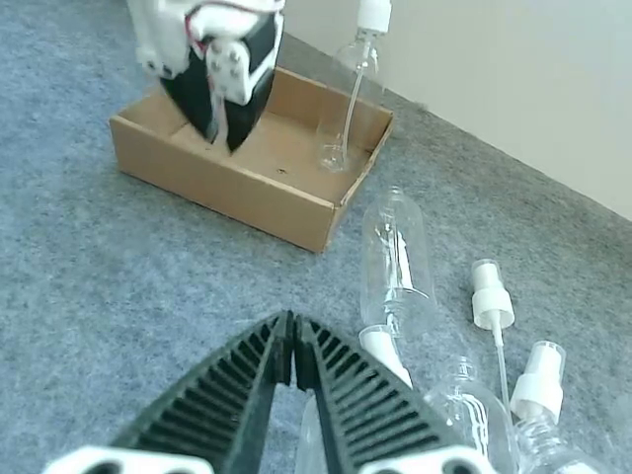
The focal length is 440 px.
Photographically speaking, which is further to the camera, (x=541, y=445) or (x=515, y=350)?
(x=515, y=350)

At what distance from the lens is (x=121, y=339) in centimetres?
21.6

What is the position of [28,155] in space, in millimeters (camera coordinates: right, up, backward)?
(-198, 54, -294)

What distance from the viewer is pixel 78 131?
0.324 meters

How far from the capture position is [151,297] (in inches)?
9.31

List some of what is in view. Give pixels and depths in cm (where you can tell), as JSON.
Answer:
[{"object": "pale wall", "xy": [513, 68], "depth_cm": 41.2}, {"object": "upright bottle", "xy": [351, 89], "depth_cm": 31.0}, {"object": "box", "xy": [248, 163]}]

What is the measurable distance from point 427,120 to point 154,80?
0.266m

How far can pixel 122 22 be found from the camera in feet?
1.566

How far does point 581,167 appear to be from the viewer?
40.9 cm

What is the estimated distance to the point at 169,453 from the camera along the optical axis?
0.077 meters

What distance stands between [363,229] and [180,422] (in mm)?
239

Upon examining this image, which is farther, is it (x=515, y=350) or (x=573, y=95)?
(x=573, y=95)

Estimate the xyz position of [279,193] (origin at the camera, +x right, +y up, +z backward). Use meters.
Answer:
(-0.028, 0.026, -0.261)

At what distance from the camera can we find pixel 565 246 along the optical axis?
0.351m

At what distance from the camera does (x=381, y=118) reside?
0.360 meters

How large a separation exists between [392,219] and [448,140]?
155mm

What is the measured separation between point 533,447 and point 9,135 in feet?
1.223

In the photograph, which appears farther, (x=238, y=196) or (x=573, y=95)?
(x=573, y=95)
